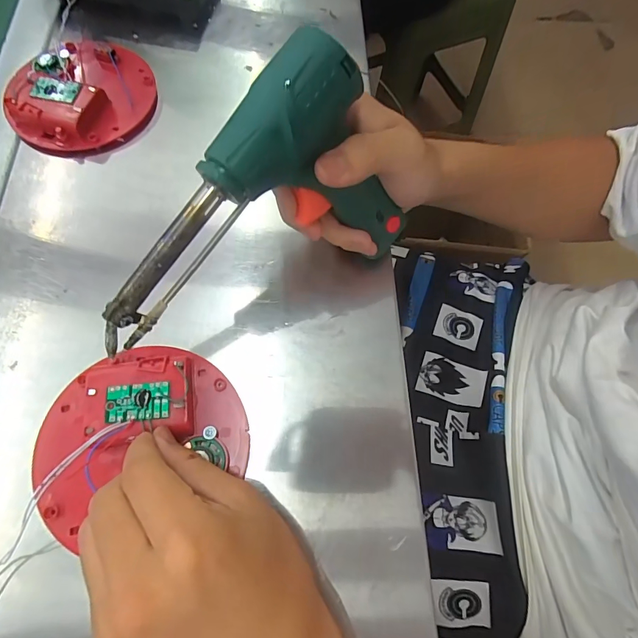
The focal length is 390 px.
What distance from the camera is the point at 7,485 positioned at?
0.733ft

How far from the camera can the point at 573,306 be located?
394mm

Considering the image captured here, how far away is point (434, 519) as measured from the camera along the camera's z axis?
0.342 metres

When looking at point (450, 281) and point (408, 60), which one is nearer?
point (450, 281)

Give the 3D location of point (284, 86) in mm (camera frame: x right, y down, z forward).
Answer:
(-16, -105, 179)

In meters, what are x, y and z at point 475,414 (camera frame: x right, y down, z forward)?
(0.147, 0.090, 0.375)

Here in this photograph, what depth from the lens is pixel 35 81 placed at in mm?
316

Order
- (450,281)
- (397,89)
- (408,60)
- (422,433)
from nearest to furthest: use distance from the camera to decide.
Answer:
(422,433) → (450,281) → (408,60) → (397,89)

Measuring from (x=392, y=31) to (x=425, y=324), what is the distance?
89.9cm

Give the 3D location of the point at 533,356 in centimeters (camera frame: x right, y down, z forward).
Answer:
(19.4, 3.4, 36.4)

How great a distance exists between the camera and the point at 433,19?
3.067ft

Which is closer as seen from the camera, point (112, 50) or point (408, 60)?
point (112, 50)

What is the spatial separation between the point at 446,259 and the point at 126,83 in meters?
0.591

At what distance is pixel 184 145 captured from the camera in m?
0.573

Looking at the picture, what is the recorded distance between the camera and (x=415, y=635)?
0.815 feet

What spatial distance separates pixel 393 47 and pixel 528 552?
1.142 meters

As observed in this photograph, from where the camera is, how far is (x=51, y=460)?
22.7cm

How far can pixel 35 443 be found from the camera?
232 millimetres

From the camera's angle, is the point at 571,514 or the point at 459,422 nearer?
the point at 571,514

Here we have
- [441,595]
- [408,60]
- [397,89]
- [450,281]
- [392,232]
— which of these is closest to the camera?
[392,232]

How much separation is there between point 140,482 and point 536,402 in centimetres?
31.0

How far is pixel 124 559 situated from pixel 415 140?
9.81 inches

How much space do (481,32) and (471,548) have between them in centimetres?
111.1
